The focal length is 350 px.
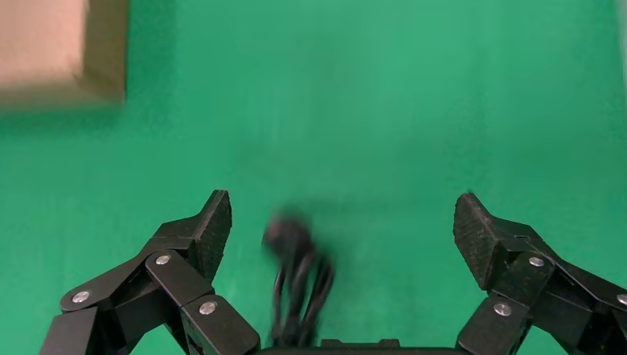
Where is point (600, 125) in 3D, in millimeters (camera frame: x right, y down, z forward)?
(205, -37, 244)

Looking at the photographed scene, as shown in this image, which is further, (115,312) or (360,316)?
(360,316)

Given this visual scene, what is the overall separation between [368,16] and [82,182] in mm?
271

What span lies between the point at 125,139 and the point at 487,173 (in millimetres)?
288

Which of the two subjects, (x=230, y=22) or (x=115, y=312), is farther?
(x=230, y=22)

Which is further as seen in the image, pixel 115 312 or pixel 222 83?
pixel 222 83

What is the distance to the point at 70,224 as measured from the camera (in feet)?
0.96

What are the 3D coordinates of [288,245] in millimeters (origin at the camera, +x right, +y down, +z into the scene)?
(-19, 51, 260)

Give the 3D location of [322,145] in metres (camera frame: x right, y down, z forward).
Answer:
(0.007, -0.025, 0.275)

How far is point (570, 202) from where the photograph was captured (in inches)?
9.48

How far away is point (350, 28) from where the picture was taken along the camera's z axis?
27.8 cm

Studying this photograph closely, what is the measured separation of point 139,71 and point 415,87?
0.23 metres

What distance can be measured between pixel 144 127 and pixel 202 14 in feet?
0.35

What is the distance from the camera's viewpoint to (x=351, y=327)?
257mm

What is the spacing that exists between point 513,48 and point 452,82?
5.1 centimetres

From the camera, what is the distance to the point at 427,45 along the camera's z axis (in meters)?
0.27

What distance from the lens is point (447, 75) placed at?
263mm

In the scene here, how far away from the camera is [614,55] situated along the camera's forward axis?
0.811 ft

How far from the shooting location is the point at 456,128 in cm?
25.8

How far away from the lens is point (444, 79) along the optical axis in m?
0.26

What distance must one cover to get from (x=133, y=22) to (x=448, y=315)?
1.139ft
